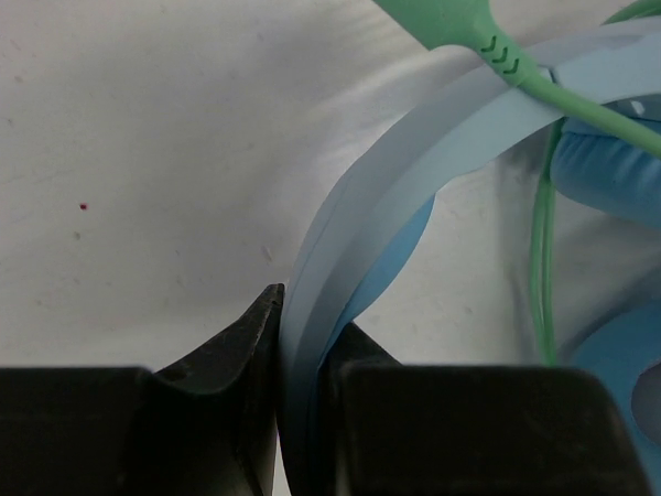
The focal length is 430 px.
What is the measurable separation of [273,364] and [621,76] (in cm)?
9.4

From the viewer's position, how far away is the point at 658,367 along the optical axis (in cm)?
14.7

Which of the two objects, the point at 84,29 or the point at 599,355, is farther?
the point at 599,355

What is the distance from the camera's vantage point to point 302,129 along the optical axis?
0.147 metres

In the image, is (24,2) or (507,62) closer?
(507,62)

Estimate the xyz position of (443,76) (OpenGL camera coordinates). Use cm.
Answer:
(3.8, 5.7, -14.5)

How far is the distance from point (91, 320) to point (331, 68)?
132 mm

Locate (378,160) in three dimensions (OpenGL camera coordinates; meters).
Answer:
(0.010, 0.018, -0.090)

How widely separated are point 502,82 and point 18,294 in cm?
17.8

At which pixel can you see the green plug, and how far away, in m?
(437, 11), 0.072 m

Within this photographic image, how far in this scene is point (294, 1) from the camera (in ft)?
0.429

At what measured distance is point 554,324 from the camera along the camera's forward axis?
195mm

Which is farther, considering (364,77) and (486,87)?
(364,77)

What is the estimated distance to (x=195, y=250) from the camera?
16.1 cm

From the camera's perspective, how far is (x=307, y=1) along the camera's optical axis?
5.16 inches

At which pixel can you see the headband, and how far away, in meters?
(415, 158), 0.080 meters

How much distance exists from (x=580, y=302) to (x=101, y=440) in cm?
20.4

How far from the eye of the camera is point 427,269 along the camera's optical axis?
0.176 meters

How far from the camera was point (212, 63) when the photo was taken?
13.5cm
